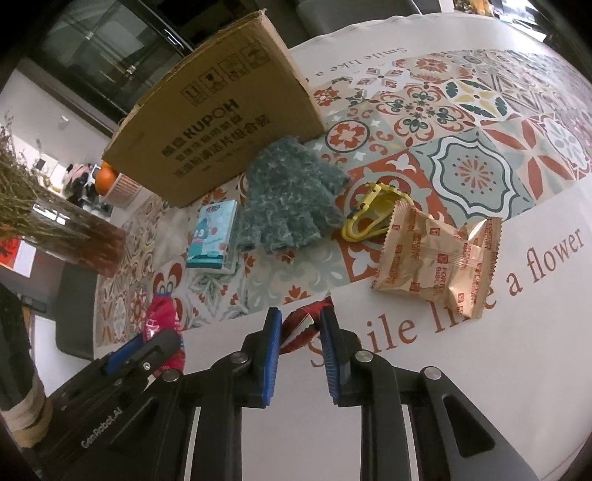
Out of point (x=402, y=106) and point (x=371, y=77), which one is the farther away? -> Point (x=371, y=77)
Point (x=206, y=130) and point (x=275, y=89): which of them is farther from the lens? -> Point (x=206, y=130)
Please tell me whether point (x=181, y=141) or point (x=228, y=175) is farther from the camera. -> Point (x=228, y=175)
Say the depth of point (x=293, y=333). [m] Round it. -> 0.11 m
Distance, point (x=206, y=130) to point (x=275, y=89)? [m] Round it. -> 0.08 m
